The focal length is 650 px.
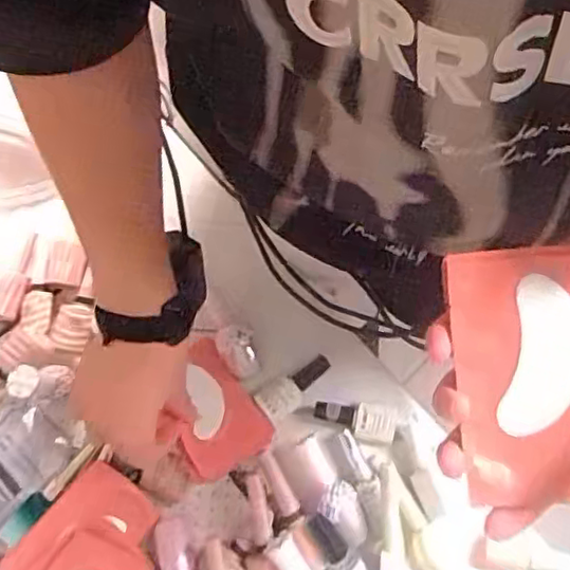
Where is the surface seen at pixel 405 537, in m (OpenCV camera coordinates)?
(0.098, 0.199, 0.547)

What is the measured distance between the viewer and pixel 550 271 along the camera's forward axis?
11.37 inches

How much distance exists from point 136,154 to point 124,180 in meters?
0.019

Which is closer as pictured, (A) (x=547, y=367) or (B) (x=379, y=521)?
(A) (x=547, y=367)

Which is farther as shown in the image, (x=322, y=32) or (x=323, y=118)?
(x=323, y=118)

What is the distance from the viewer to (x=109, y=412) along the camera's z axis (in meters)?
0.508

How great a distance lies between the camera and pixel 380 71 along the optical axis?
0.902 feet

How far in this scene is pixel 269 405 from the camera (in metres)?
0.576

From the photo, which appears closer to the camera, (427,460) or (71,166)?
(71,166)

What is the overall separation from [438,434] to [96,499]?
0.279m

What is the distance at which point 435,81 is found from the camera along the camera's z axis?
0.251 metres

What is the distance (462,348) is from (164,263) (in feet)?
0.795

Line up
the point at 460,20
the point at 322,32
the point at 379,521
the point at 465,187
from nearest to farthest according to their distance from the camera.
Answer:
1. the point at 460,20
2. the point at 322,32
3. the point at 465,187
4. the point at 379,521

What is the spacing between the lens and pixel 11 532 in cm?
56.1

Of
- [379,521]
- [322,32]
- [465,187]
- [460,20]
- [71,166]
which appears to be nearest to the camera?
[460,20]

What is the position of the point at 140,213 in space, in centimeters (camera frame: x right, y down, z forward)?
(-9.9, -5.1, 45.3)

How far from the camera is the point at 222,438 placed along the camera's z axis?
564 millimetres

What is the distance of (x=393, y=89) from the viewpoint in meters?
0.279

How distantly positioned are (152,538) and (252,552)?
0.268 ft

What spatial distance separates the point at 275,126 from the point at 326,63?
0.104 m

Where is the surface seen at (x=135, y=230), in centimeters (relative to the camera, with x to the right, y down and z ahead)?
(-10.1, -3.9, 45.5)

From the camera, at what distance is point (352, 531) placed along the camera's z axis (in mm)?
549

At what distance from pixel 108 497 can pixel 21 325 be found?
18.0 centimetres
